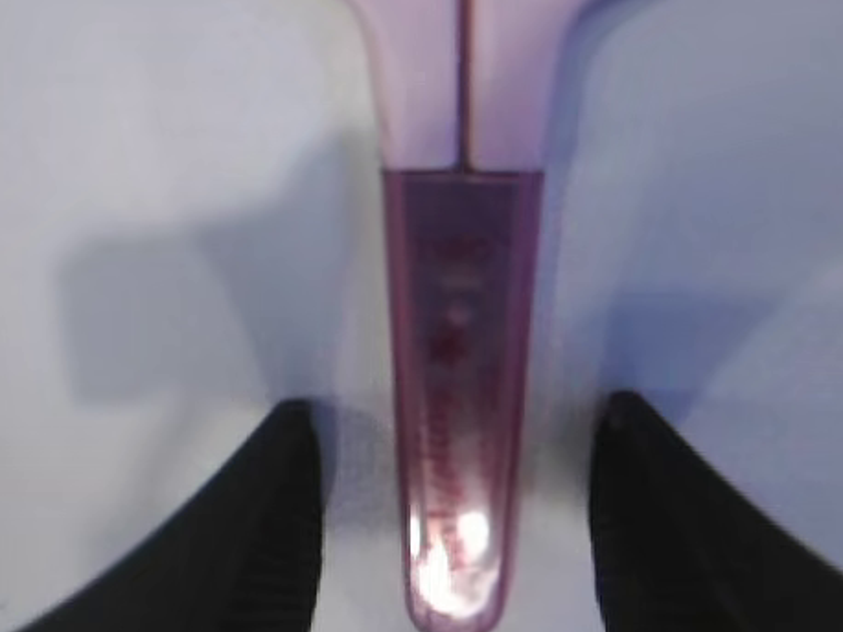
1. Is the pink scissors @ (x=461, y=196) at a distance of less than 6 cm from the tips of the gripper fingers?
yes
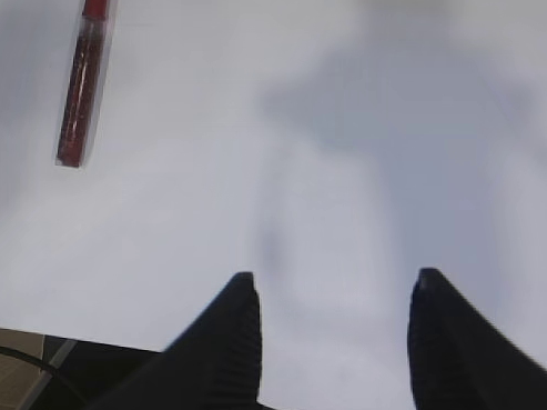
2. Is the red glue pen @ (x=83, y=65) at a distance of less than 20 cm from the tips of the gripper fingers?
no
